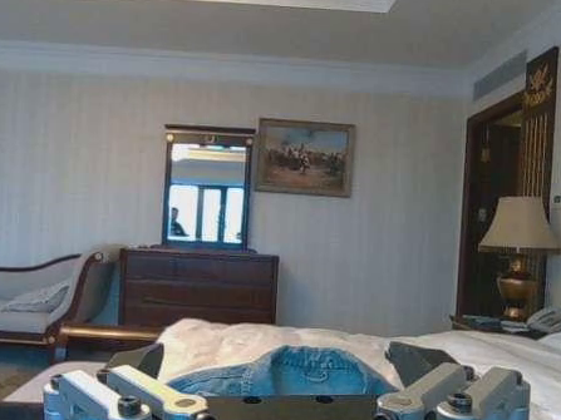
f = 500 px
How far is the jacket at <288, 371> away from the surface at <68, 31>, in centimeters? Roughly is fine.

That's roughly 372 cm.

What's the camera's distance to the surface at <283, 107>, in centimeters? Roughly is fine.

It's roughly 415 cm from the lens.

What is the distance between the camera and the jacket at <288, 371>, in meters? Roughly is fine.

The jacket at <288, 371> sits about 0.79 m away.

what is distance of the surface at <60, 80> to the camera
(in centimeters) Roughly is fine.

Approximately 399 cm.

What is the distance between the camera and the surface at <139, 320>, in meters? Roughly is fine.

It's about 3.48 m away.

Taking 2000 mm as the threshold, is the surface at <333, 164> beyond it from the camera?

Yes.

